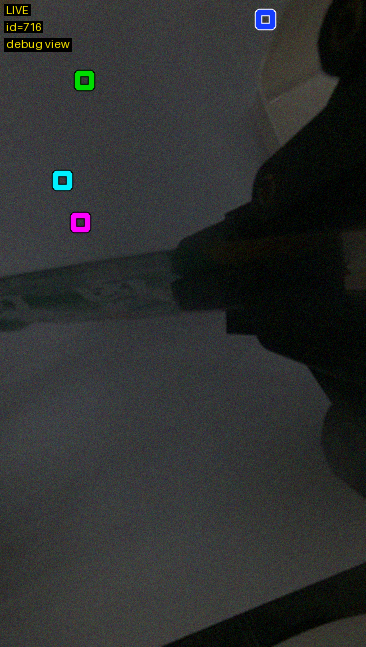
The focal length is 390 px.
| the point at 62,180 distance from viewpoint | 29.0 centimetres. |
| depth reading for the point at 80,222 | 29.3 centimetres. |
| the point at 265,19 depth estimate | 28.1 centimetres. |
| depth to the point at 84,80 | 28.4 centimetres. |
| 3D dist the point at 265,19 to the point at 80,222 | 20.2 centimetres. |
